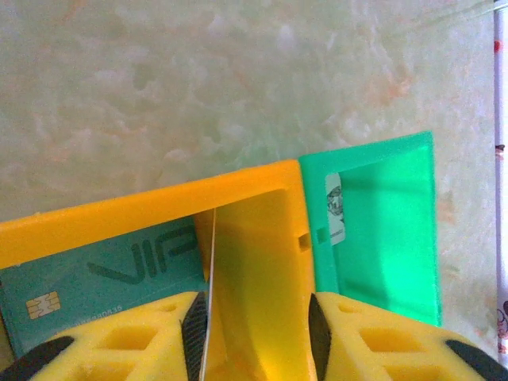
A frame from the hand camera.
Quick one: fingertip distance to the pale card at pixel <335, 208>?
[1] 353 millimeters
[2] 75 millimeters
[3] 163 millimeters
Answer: [3] 163 millimeters
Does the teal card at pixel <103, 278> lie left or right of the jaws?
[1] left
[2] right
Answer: [1] left
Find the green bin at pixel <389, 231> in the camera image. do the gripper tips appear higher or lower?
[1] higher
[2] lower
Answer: [2] lower
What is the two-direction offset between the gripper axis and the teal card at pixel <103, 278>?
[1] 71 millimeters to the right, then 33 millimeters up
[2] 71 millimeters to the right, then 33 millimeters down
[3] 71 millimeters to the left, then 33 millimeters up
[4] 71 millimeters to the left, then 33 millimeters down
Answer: [4] 71 millimeters to the left, then 33 millimeters down
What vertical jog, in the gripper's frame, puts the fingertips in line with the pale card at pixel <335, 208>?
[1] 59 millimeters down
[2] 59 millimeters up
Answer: [1] 59 millimeters down
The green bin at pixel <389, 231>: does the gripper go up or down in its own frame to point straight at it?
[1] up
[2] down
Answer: [2] down
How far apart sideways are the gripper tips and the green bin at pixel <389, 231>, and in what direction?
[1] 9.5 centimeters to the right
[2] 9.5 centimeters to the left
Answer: [1] 9.5 centimeters to the right
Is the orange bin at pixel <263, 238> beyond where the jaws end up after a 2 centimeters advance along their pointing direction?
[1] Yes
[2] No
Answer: [1] Yes
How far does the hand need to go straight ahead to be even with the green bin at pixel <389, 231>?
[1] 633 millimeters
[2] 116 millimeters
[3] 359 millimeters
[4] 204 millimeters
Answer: [2] 116 millimeters
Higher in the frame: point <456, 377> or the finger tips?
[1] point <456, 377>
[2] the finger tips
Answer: [2] the finger tips
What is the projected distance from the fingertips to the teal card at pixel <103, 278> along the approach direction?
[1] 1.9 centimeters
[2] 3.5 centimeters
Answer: [2] 3.5 centimeters
